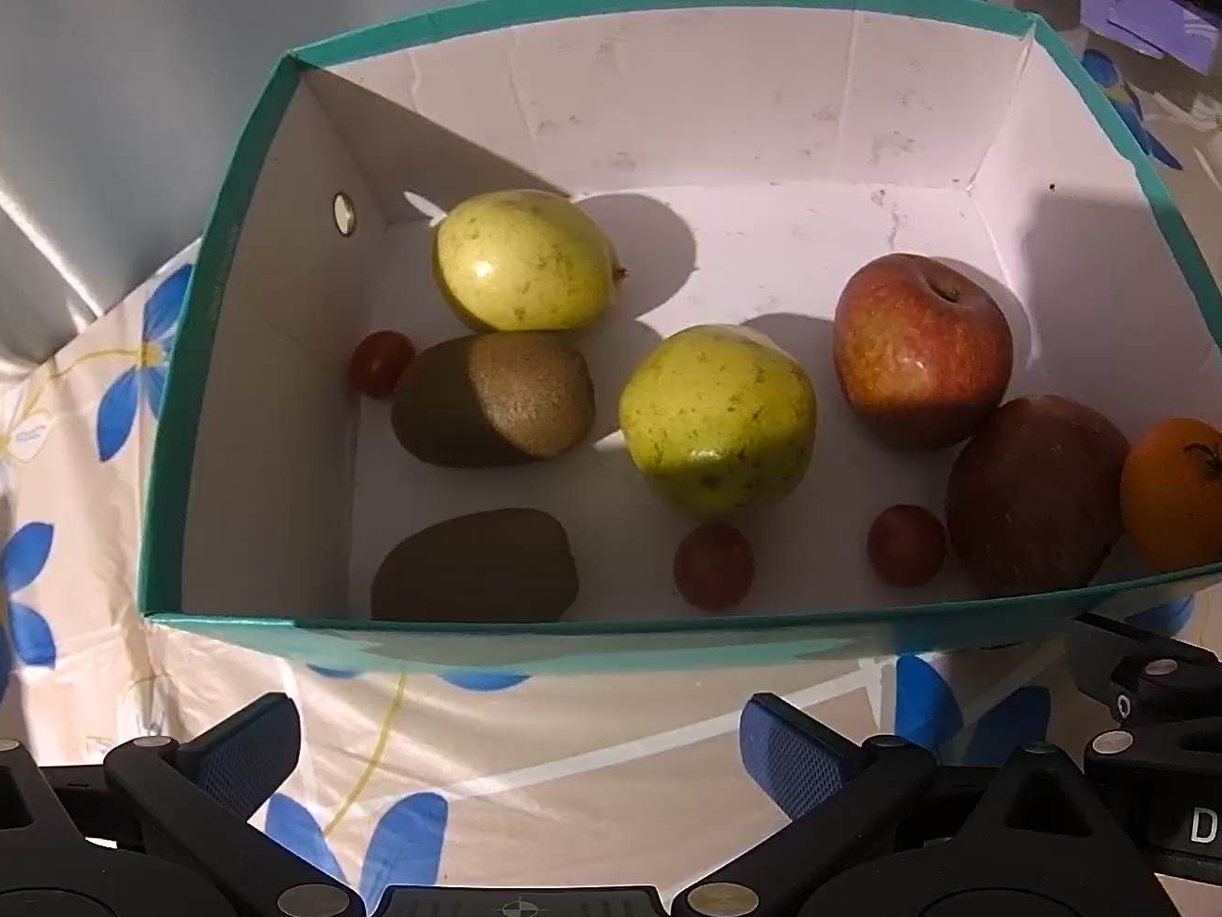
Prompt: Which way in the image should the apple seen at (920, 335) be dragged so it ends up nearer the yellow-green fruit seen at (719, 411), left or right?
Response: left

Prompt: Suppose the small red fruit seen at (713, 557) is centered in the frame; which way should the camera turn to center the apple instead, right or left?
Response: right

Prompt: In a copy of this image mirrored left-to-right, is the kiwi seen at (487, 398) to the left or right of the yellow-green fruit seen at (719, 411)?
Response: right

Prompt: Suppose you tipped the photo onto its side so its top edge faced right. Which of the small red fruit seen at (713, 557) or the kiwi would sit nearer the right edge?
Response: the kiwi

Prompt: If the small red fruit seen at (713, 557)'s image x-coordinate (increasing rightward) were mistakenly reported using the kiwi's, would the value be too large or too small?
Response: too small

